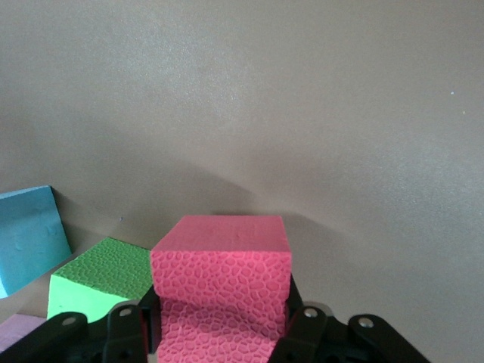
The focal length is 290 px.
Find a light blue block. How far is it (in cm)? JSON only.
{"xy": [27, 234], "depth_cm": 20.0}
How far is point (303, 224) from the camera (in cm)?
21.0
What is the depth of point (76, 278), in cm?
17.8
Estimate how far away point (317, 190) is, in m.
0.20
